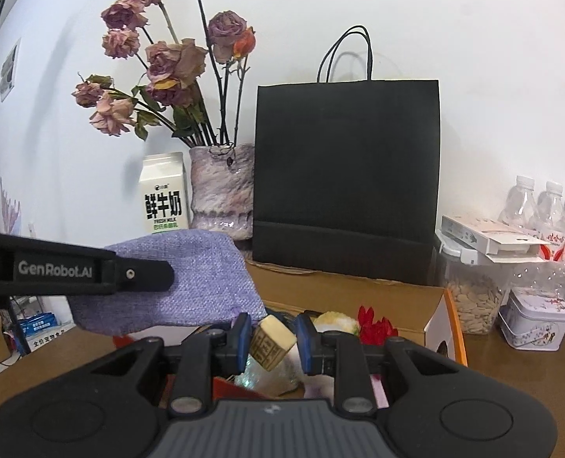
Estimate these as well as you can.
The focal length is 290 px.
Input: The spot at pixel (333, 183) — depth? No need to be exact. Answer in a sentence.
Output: Seen from the camera, the spot at pixel (333, 183) lies at a depth of 36 cm.
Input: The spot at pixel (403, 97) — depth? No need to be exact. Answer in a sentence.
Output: Seen from the camera, the spot at pixel (403, 97) lies at a depth of 29 cm.
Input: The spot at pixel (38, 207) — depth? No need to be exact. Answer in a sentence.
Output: Seen from the camera, the spot at pixel (38, 207) lies at a depth of 95 cm.
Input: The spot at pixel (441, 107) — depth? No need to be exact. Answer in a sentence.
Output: Seen from the camera, the spot at pixel (441, 107) lies at a depth of 37 cm.
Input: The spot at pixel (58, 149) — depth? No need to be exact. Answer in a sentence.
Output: Seen from the camera, the spot at pixel (58, 149) lies at a depth of 79 cm.
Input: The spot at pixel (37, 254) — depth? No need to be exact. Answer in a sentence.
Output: Seen from the camera, the spot at pixel (37, 254) lies at a depth of 9 cm.
